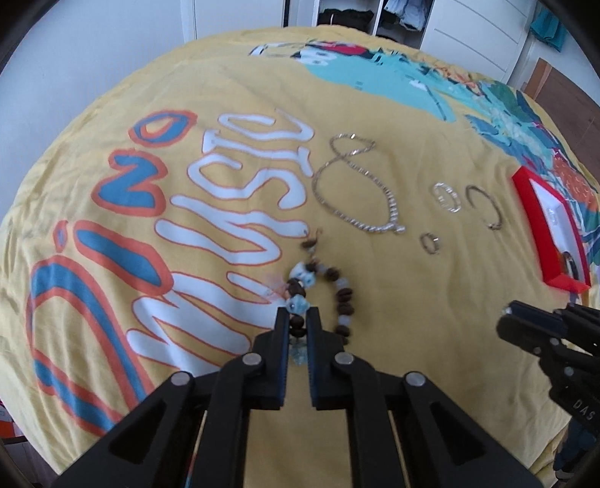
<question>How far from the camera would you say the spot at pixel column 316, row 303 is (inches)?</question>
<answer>I'd say 5.8 inches.</answer>
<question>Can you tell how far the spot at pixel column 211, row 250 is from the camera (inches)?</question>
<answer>I'd say 6.0 inches.</answer>
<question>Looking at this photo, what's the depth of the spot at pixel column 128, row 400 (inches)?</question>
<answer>Close to 3.6 inches.</answer>
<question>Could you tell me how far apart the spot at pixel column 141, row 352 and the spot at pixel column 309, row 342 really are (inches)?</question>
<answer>About 4.3 inches apart.</answer>
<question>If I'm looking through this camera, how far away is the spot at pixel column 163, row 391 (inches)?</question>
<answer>The spot at pixel column 163, row 391 sits about 2.2 inches away.</answer>
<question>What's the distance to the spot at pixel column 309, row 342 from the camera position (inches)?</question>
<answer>Estimated at 3.6 inches.</answer>
